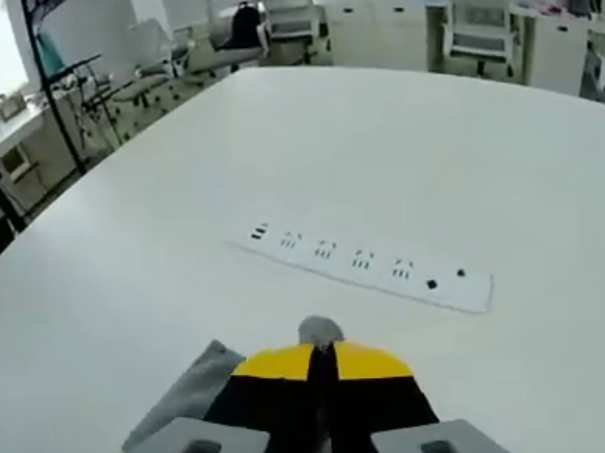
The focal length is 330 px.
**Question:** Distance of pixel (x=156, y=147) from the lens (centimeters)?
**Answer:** 62.6 cm

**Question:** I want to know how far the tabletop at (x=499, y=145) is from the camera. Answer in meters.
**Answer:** 0.439 m

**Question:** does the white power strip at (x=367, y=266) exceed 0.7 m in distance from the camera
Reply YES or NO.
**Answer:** NO

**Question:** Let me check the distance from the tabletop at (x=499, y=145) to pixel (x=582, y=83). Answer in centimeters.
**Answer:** 218.0 cm

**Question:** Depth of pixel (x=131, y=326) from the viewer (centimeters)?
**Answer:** 31.4 cm

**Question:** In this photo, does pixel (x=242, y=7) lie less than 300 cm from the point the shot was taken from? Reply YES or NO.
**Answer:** YES

